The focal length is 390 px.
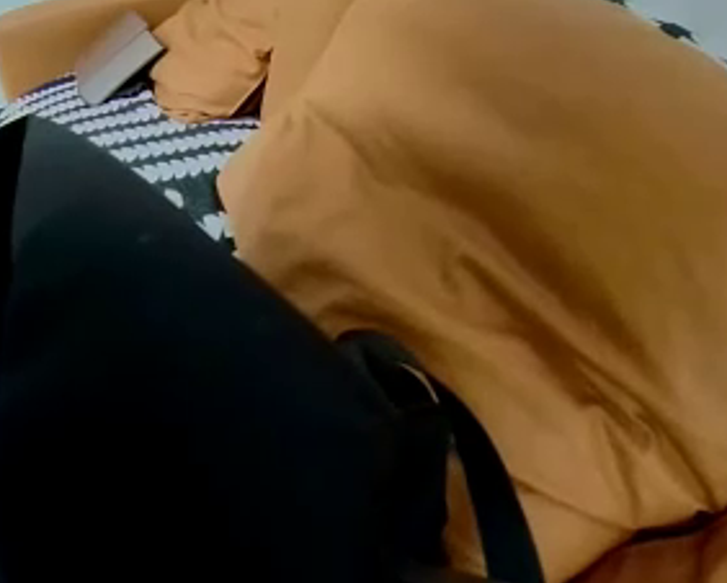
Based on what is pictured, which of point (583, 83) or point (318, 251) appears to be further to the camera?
point (318, 251)

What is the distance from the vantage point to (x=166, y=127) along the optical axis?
1.657 feet

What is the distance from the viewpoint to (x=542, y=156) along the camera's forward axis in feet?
0.633

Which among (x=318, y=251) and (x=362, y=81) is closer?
(x=318, y=251)

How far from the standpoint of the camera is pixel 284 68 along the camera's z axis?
18.70 inches

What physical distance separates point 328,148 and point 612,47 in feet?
0.647

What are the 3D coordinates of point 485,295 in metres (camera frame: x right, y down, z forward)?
(0.067, 0.001, 0.210)

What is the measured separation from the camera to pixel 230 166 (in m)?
0.415

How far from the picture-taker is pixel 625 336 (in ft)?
0.540

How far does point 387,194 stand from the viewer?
0.262m

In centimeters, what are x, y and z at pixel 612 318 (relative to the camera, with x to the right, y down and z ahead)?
(11.6, 1.0, 16.8)

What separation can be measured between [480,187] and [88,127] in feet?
1.882

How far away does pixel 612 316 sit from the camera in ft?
0.552

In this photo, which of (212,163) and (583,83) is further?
(212,163)

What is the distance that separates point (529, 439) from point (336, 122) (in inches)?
10.20

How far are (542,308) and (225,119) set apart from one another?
1.739 feet

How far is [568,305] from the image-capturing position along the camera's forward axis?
7.19 inches

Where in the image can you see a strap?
[480, 468]
